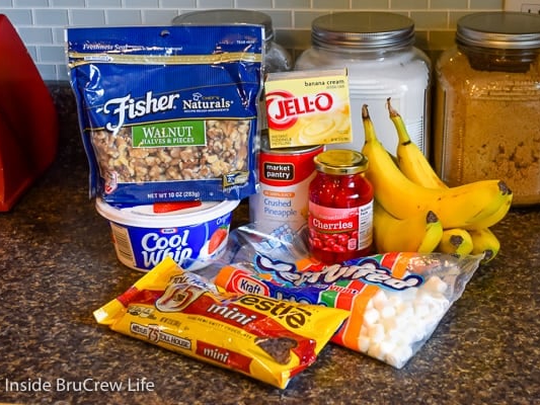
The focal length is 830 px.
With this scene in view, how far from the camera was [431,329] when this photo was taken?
93 cm

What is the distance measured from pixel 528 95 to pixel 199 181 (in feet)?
1.53

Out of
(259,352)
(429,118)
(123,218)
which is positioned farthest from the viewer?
(429,118)

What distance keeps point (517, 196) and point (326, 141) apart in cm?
31

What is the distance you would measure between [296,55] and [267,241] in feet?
1.23

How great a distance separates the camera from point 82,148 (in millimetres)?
1425

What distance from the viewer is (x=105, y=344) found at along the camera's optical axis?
3.09ft

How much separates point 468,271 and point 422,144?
0.29 m

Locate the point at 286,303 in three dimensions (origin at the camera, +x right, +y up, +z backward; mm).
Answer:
(19, -115, -949)

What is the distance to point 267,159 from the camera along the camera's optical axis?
111 centimetres

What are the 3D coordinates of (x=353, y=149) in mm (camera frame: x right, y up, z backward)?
(119, 76, -1186)

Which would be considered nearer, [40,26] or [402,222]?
[402,222]

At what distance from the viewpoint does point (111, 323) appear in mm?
966

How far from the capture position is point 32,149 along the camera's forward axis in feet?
4.40

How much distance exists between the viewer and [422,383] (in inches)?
33.8

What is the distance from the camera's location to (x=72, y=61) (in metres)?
1.04

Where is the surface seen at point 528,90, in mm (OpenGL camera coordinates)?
(355, 154, -1136)

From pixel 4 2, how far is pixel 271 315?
2.67ft

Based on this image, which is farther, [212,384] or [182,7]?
[182,7]

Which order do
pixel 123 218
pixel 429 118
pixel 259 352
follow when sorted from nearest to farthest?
pixel 259 352, pixel 123 218, pixel 429 118

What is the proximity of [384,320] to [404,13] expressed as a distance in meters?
0.58

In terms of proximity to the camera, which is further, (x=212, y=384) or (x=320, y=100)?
(x=320, y=100)

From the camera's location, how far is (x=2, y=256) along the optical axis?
1.14m
